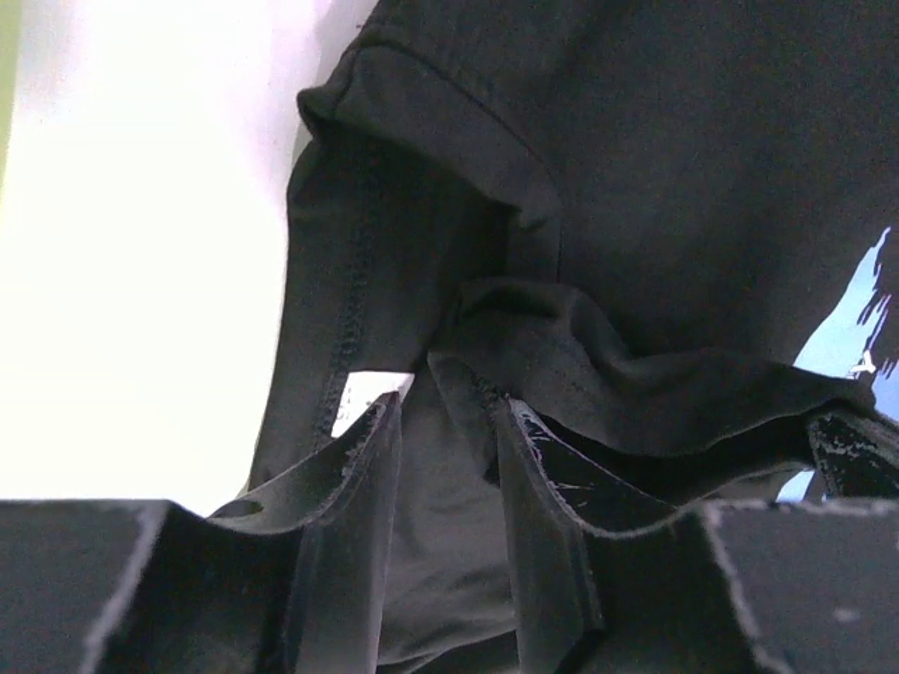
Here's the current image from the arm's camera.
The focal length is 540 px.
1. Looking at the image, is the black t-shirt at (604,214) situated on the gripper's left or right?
Going by the photo, right.
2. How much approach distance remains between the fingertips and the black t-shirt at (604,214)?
1.6 in ahead.
